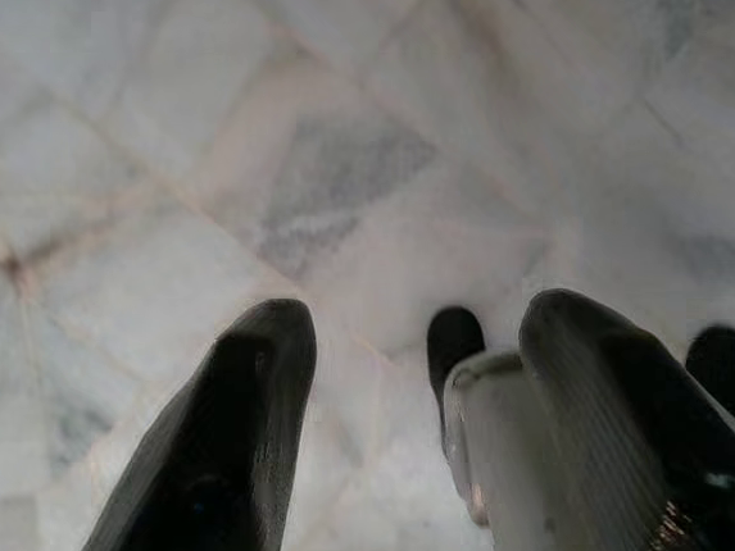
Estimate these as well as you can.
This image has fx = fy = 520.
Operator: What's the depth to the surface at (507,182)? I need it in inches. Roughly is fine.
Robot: It's roughly 26 inches from the lens.
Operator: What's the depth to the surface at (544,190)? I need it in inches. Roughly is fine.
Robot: 25 inches from the camera.
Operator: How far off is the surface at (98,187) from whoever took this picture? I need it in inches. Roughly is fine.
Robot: I'd say 28 inches.
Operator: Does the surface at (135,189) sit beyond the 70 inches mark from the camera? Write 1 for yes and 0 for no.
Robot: 0
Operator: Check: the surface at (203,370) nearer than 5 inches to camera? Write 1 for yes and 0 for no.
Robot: 1
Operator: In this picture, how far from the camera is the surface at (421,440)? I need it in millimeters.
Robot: Somewhere near 659 millimeters.
